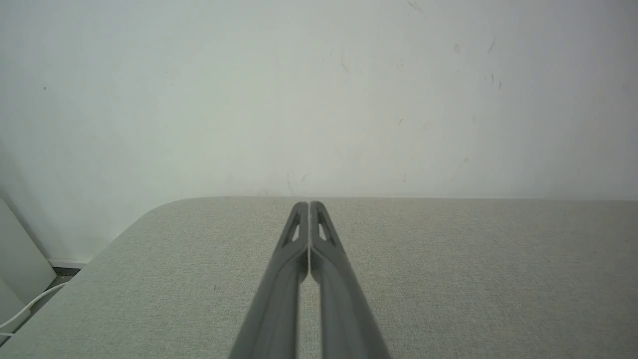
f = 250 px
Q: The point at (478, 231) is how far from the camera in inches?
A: 12.5
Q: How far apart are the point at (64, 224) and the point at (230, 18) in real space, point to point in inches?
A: 26.3
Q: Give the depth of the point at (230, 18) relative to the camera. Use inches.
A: 15.3
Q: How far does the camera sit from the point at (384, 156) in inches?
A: 19.6
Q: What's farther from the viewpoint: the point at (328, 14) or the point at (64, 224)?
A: point at (64, 224)
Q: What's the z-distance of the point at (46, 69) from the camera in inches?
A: 16.7
